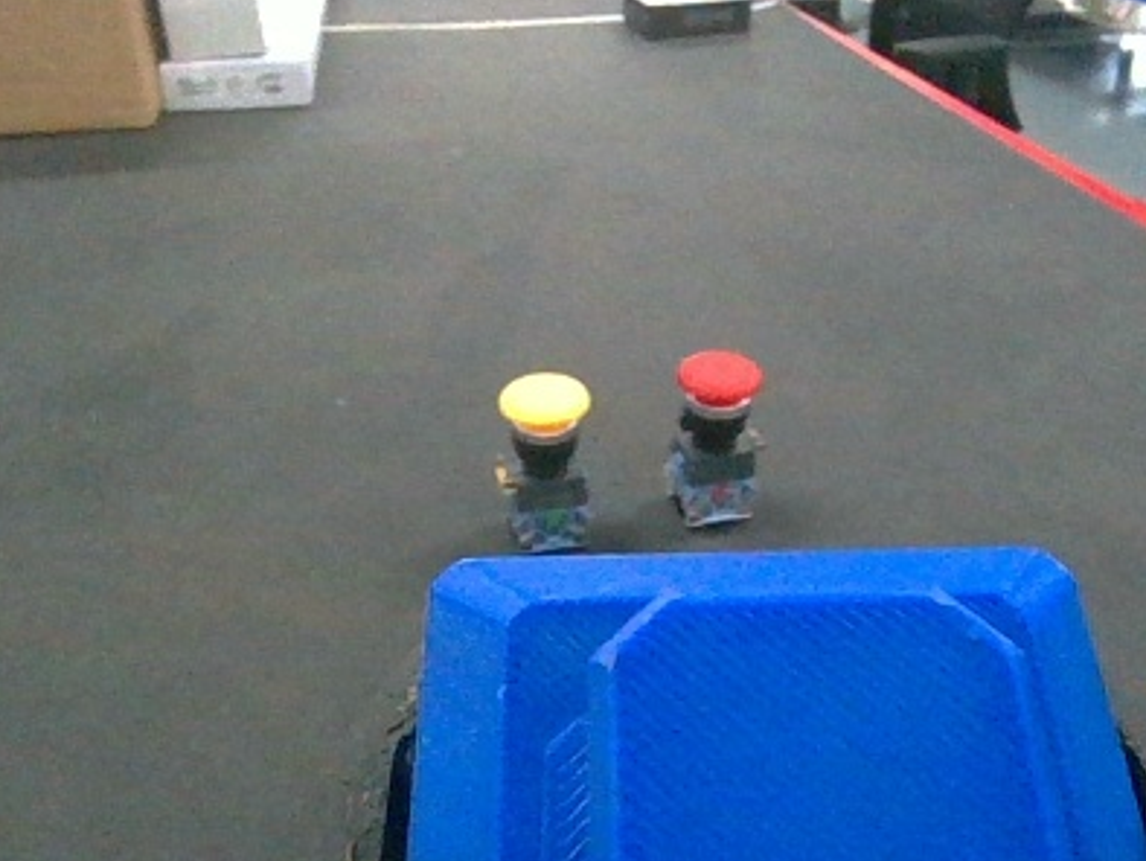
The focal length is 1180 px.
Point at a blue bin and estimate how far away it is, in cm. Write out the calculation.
Position in the image: (780, 818)
Endpoints: (411, 821), (1138, 821)
Size in pixels = 1138 − 411 = 727 px
Physical size ≈ 4.5 cm
Depth = focal length × physical size / size in pixels = 1180 × 4.5 / 727 = 7.3 cm
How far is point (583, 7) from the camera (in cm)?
153.2
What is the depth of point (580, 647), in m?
0.074
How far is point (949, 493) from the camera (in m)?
0.592
